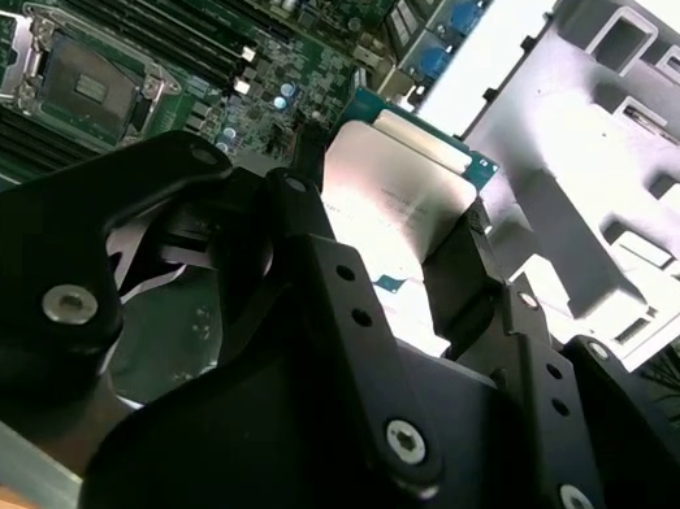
The camera depth at the cpu at pixel <393, 188> is 0.144 metres.
Along the camera's viewing axis, pixel <230, 85> is 0.324 metres out.
The difference in camera distance, pixel <202, 12> minus pixel <13, 223>, is 0.228 metres.
Of pixel <432, 436> and pixel <551, 220>, the one in front from the camera's view is pixel <432, 436>.
Pixel <282, 288> has a depth from the camera of 0.090 metres.
The vector from the cpu at pixel <393, 188> to pixel <520, 127> has a length of 0.249 metres.
In the real scene, pixel <202, 12> and pixel <230, 85> are separated by 0.046 metres, point to point.
